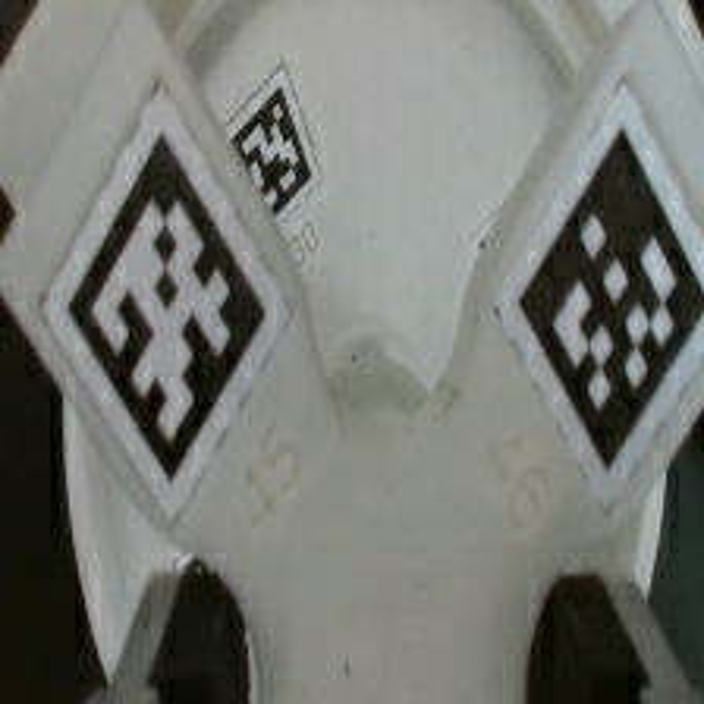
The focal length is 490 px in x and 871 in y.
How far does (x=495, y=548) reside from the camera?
64mm

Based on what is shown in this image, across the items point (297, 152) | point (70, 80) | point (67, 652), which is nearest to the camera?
point (70, 80)

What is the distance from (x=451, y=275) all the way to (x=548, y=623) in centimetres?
10.9

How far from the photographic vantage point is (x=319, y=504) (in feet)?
0.205

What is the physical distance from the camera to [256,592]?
64mm

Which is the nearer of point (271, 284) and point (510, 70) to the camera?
point (271, 284)

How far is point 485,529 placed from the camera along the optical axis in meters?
0.064

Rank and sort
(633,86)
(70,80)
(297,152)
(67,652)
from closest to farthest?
(633,86) < (70,80) < (297,152) < (67,652)

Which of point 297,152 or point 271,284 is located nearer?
point 271,284

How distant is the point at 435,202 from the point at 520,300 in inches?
4.52

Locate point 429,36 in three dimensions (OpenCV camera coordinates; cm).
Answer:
(2.4, -5.8, 16.6)

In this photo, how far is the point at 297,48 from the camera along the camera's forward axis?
16.6 cm

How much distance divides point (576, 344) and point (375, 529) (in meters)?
0.028

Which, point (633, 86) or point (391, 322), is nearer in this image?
point (633, 86)

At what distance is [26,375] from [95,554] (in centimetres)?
4.8

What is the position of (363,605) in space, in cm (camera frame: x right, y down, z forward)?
(0.1, 1.9, 6.5)

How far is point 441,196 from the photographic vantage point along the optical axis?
0.557 feet

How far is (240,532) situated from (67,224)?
28 millimetres

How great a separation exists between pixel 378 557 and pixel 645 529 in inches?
5.29

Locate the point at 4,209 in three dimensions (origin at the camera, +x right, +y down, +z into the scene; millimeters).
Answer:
(-122, -27, 172)

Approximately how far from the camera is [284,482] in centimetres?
6.1

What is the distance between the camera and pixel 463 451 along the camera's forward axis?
62 mm

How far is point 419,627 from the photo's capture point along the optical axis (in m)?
0.066
